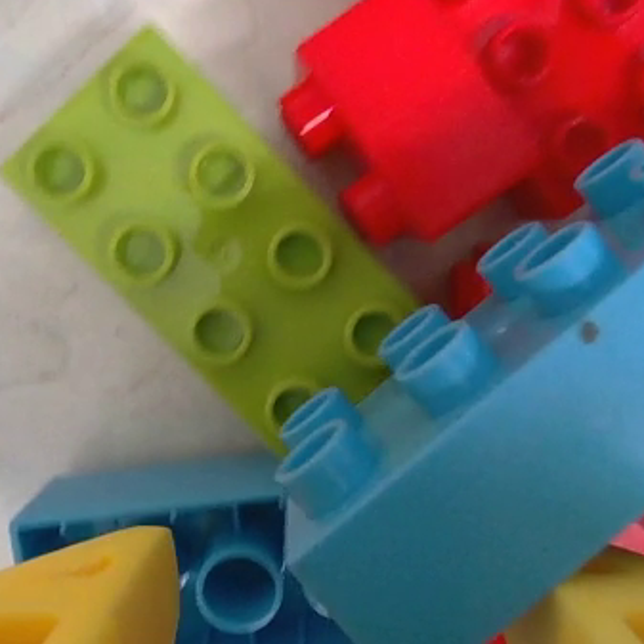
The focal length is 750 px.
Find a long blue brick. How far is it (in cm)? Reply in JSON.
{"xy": [612, 377], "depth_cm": 7.0}
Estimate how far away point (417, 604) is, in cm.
7.1
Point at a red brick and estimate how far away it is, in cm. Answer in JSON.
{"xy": [497, 35], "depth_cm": 10.6}
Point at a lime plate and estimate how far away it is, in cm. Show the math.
Position in the image: (213, 232)
Opposite edges: (145, 319), (293, 172)
Size in pixels = sqrt((293 - 145)**2 + (319 - 172)**2) = 209 px
Physical size ~ 3.1 cm
Distance = focal length * physical size / size in pixels = 750 * 3.1 / 209 = 11.1 cm
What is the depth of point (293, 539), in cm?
7.5
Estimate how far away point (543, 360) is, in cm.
6.9
